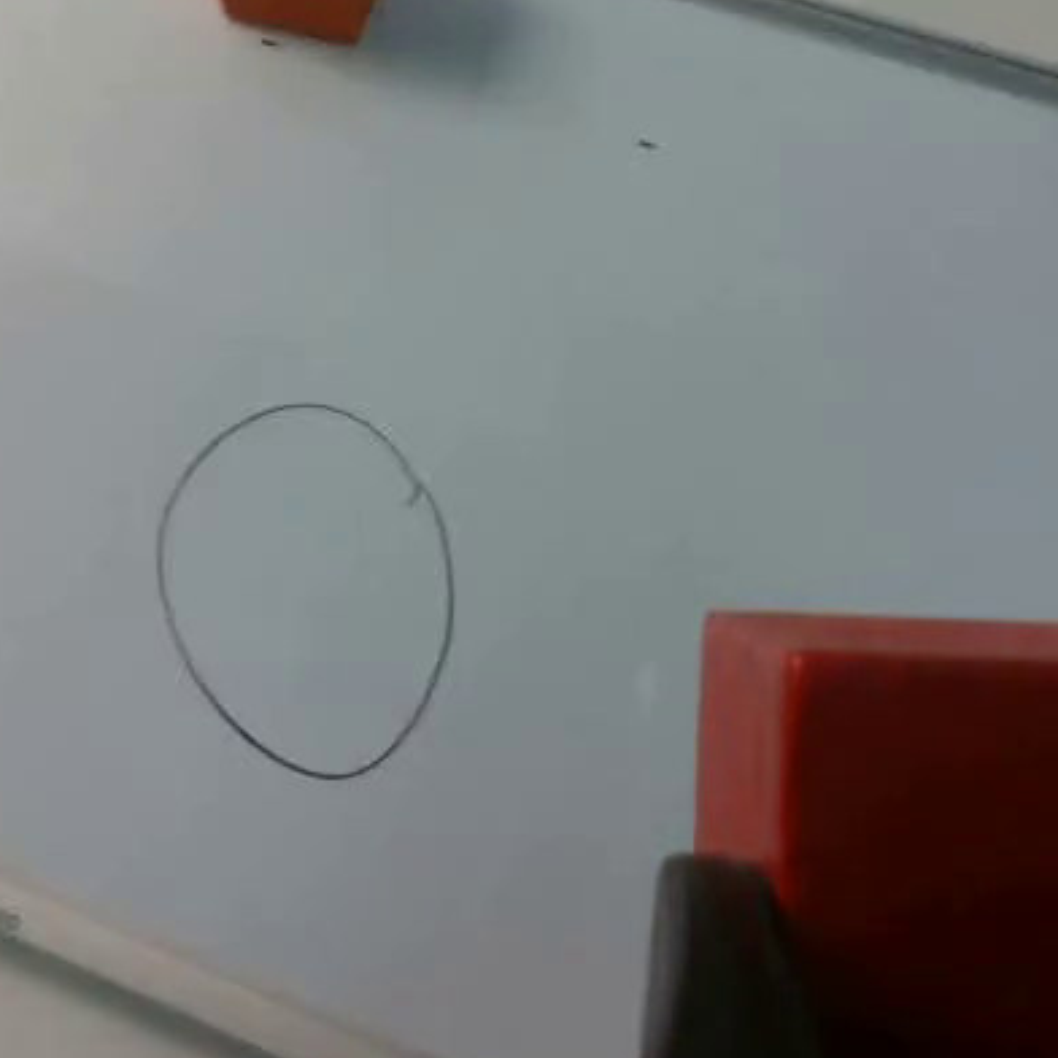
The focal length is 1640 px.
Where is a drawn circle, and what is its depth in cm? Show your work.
Pixel: (306, 514)
Edges: (192, 676), (435, 502)
Size in pixels = √((435 − 192)² + (676 − 502)²) = 299 px
Physical size ≈ 9.0 cm
Depth = focal length × physical size / size in pixels = 1640 × 9.0 / 299 = 49.4 cm
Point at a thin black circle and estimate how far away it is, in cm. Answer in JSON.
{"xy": [282, 408], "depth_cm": 51.8}
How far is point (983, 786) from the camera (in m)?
0.107
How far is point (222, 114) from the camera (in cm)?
56.6
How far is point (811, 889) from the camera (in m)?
0.107
